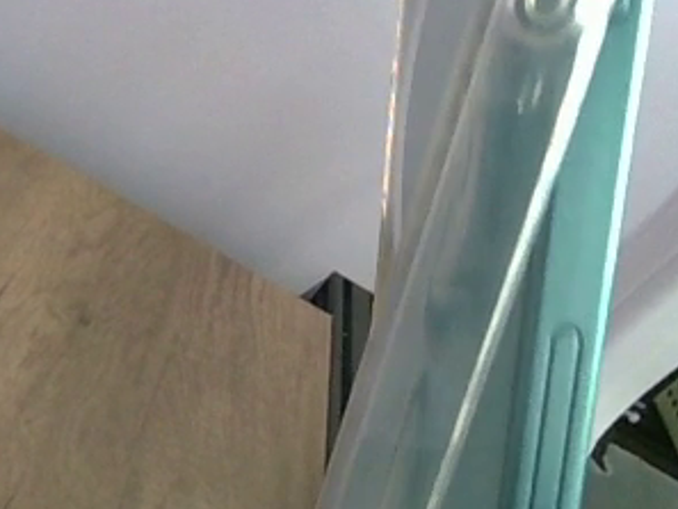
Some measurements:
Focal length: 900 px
Need the camera-distance difference: the surface at (635, 469) minus the surface at (674, 279).
[a] 28.6 cm [b] 45.9 cm
b
Need the camera-distance difference: the surface at (28, 78) minus the surface at (81, 361).
[a] 17.3 cm [b] 12.1 cm
a
Need the camera-distance difference: the surface at (263, 402) minus the surface at (526, 195).
[a] 54.8 cm [b] 32.2 cm
a
Guess how far the surface at (610, 475) is from the lens.
[a] 85.1 cm [b] 140.2 cm
a
What's the distance between the surface at (81, 361) and the surface at (610, 475)?
[a] 98.1 cm [b] 53.0 cm
b
What's the length of the vector from the surface at (263, 402) to the surface at (674, 279)?
[a] 30.1 cm [b] 64.7 cm [c] 139.1 cm
a
